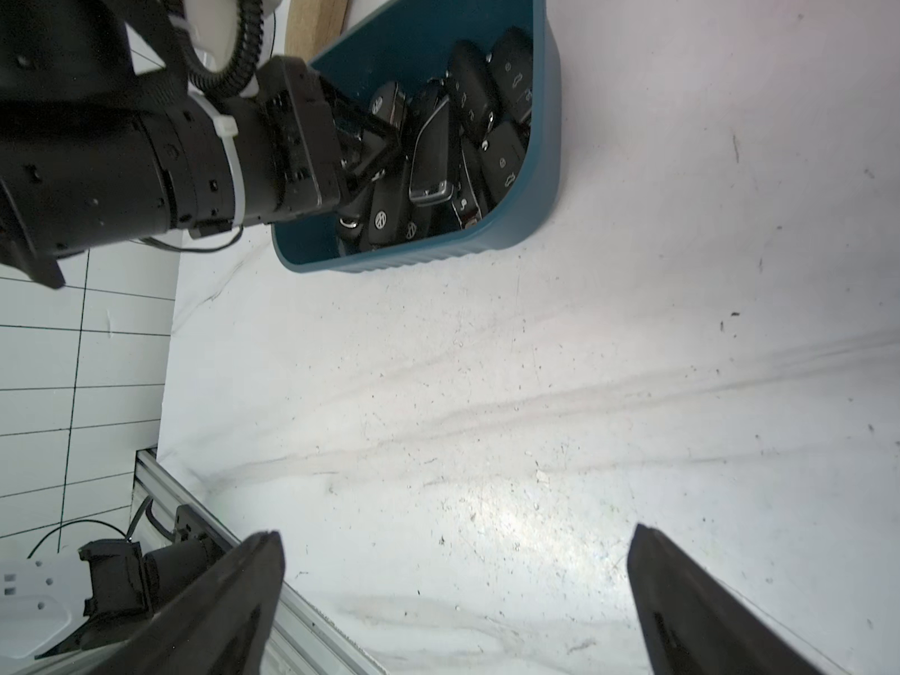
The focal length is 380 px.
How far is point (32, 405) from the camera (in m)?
0.534
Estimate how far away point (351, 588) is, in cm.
32.9
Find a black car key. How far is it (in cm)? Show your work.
Pixel: (472, 90)
Edges: (454, 45), (488, 131)
Apparent size = √((488 − 454)² + (131 − 45)²) = 92 px
Real size ≈ 6.5 cm
Distance = focal length × real size ÷ apparent size = 380 × 6.5 ÷ 92 = 26.8 cm
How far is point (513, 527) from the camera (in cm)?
25.0
